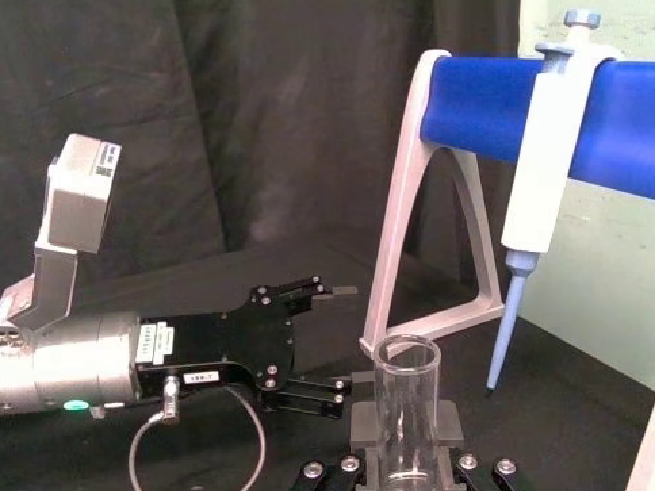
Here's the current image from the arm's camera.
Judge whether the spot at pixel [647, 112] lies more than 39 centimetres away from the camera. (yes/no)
No
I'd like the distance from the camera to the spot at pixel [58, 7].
About 60.3 centimetres from the camera.
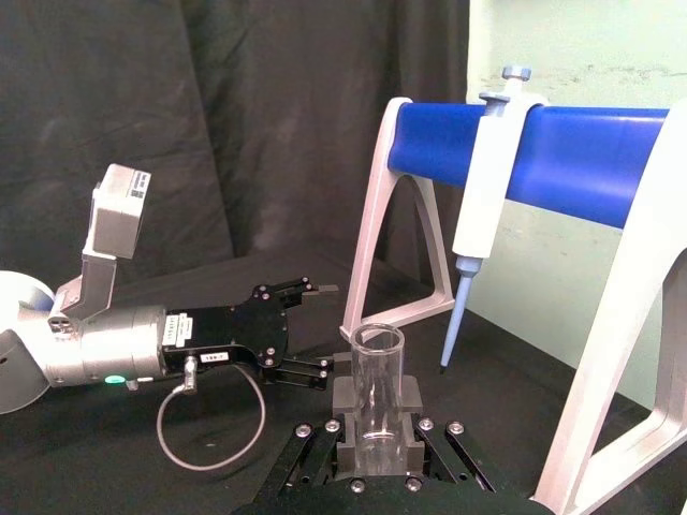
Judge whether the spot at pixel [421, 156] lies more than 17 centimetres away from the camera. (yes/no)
Yes
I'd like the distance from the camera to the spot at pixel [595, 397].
About 25.8 centimetres from the camera.
